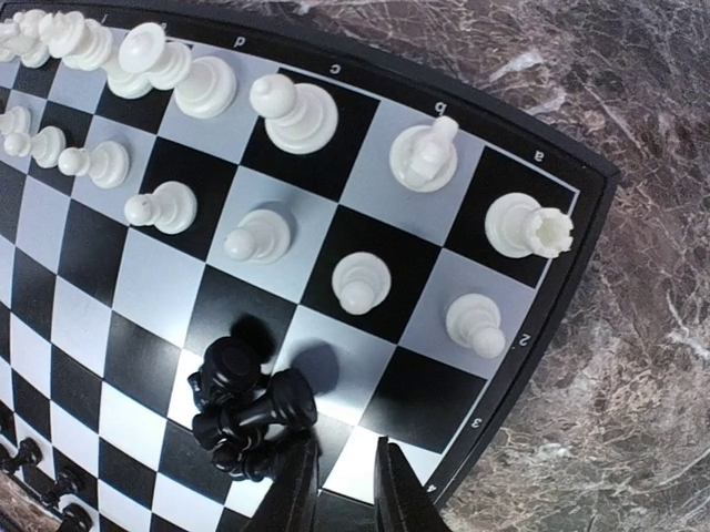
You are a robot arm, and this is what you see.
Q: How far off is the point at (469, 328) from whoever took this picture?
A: 3.8 inches
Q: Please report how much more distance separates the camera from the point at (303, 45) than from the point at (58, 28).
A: 1.4 inches
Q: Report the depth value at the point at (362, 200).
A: 4.1 inches
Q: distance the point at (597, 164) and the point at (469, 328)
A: 2.5 inches
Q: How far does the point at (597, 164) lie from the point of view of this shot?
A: 3.7 inches
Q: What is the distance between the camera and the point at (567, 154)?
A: 3.8 inches
